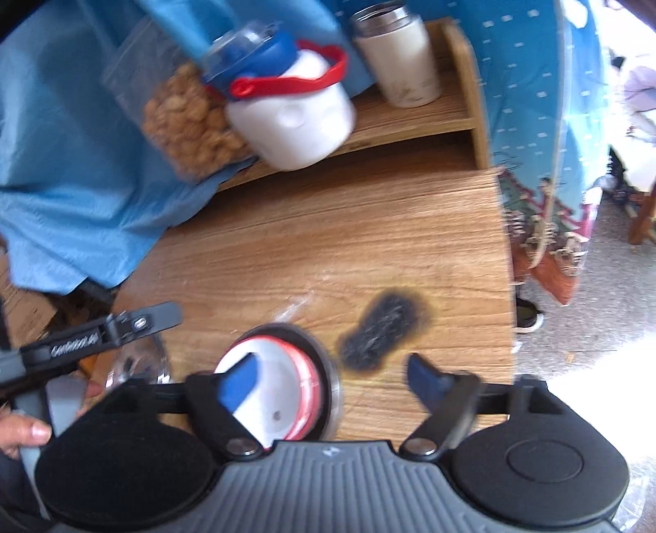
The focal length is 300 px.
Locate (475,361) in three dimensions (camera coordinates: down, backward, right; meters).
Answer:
(0.056, -0.204, 0.108)

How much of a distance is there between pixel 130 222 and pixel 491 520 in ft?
2.200

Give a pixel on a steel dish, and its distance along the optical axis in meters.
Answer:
(330, 371), 0.202 meters

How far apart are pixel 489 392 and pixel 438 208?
0.236m

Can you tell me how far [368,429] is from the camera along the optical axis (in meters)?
0.218

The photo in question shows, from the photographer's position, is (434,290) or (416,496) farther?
(434,290)

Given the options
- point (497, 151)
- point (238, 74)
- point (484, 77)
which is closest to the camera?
point (238, 74)

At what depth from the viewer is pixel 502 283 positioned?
21.9cm

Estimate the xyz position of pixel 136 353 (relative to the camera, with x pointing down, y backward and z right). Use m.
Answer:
(0.102, -0.382, -0.296)

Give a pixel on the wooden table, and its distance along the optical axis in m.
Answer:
(369, 229), 0.309 m

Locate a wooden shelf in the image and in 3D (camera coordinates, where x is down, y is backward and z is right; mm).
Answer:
(410, 119), at (-164, -257, 77)

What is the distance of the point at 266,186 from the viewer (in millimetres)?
437

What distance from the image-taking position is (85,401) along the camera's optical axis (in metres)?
0.526

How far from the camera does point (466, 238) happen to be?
0.827ft

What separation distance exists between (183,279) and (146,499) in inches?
17.77

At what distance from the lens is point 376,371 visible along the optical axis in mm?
239

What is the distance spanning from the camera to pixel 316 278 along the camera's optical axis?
0.312m

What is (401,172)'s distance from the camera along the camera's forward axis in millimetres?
324

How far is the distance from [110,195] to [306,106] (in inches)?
18.88

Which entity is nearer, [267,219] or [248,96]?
[248,96]
